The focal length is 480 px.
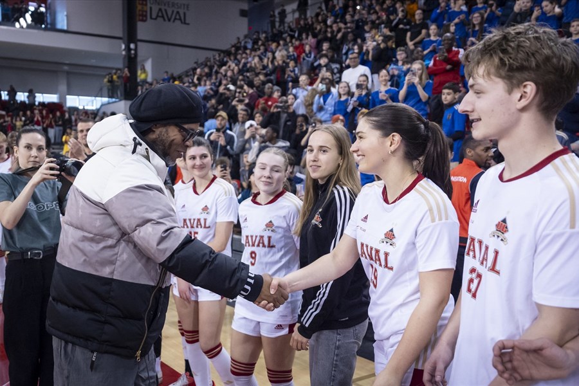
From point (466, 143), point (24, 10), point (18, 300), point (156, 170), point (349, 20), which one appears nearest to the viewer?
point (156, 170)

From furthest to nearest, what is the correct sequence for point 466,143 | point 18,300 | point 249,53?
point 249,53 > point 466,143 > point 18,300

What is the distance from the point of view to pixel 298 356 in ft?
14.4

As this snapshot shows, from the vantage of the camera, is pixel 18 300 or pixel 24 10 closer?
pixel 18 300

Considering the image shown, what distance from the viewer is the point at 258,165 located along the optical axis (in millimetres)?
3174

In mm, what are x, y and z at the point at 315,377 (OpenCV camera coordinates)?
(125, 889, 2322)

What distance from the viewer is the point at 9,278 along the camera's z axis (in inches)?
117

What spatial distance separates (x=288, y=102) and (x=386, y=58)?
2.15 metres

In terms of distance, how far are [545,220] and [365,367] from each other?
3234 millimetres

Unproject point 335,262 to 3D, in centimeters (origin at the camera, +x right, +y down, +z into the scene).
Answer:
(20, 30, 209)

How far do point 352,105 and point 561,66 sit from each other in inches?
273

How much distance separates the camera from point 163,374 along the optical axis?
4.08 metres

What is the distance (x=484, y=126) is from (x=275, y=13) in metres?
23.5

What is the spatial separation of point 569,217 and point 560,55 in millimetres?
435

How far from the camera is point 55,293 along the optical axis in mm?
1887

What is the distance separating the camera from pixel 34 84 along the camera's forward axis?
2417 cm

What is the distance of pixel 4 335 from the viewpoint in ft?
9.71

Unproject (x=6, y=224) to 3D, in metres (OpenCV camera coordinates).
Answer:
(-1.68, 0.19, 2.87)

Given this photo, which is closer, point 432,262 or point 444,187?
point 432,262

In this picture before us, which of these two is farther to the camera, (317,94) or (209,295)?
(317,94)

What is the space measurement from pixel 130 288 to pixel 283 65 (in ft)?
38.5

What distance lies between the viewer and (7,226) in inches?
113

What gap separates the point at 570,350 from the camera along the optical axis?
1189 mm
